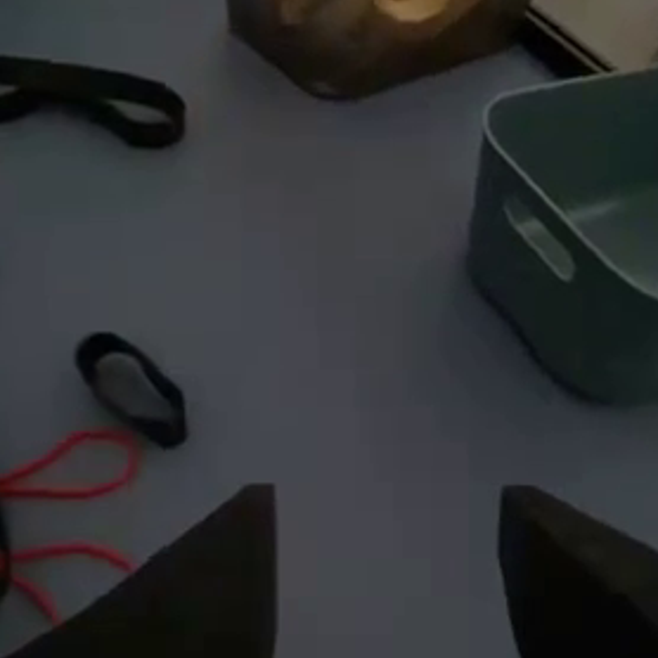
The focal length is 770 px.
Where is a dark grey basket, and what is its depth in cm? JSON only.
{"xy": [365, 60], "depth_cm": 46.3}
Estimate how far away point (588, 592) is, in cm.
7.8
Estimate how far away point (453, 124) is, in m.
0.476
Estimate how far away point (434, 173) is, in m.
0.442
